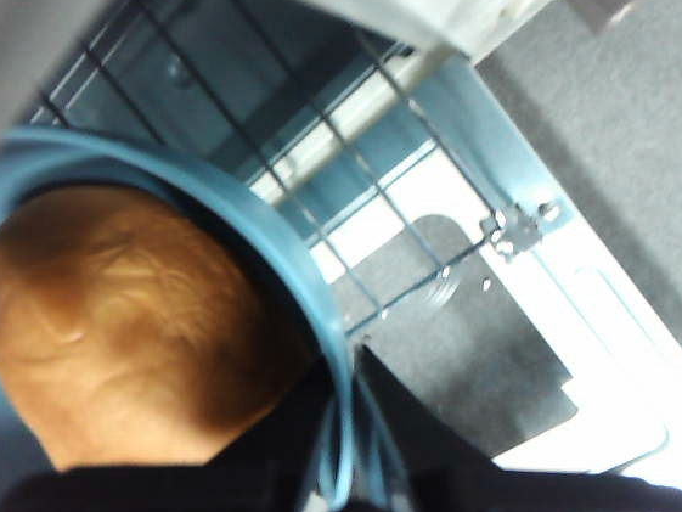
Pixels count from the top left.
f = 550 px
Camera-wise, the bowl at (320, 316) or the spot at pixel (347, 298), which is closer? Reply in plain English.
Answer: In the depth comparison of the bowl at (320, 316) and the spot at pixel (347, 298), the closer one is the bowl at (320, 316).
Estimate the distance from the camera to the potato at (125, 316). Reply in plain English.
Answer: The potato at (125, 316) sits 108 mm from the camera.
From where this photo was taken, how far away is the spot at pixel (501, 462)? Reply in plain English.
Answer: Along the camera's viewing axis, the spot at pixel (501, 462) is 207 mm out.
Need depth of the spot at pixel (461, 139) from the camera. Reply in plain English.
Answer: Relative to the camera, the spot at pixel (461, 139) sits at a depth of 178 mm.
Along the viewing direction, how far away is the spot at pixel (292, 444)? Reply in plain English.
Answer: The z-distance from the camera to the spot at pixel (292, 444) is 86 mm.
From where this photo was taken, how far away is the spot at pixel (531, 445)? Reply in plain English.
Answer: The camera is separated from the spot at pixel (531, 445) by 201 mm.
